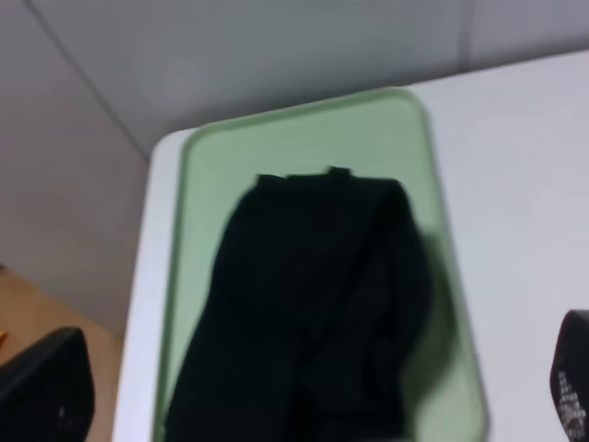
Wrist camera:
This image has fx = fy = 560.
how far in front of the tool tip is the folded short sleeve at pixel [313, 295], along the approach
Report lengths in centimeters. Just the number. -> 28.6
